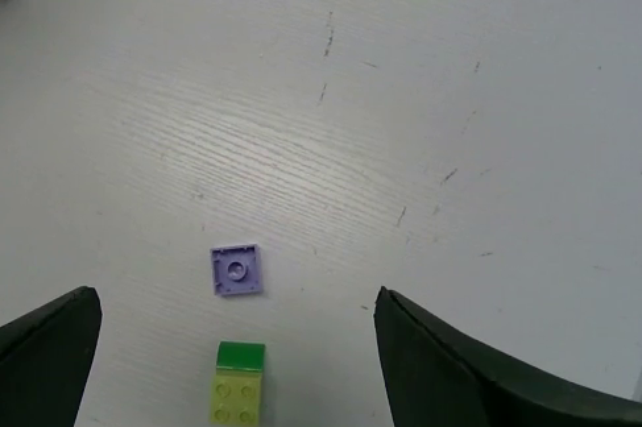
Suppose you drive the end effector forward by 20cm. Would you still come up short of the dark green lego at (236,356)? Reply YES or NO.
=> NO
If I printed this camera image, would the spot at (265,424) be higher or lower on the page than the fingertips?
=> lower
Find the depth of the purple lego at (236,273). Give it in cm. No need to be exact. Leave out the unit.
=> 36
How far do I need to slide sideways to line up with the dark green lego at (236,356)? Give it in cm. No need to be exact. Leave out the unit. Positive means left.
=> +1
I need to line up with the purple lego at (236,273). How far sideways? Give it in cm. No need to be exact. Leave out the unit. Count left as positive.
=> +1
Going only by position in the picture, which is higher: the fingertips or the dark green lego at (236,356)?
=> the fingertips
